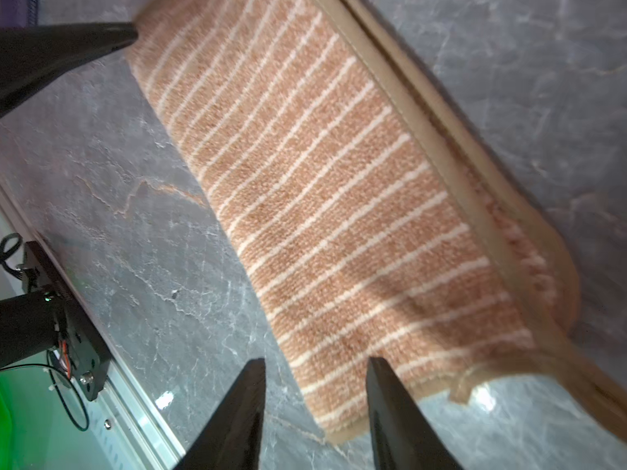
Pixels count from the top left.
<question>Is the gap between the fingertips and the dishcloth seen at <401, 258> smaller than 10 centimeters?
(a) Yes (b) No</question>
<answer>(a)</answer>
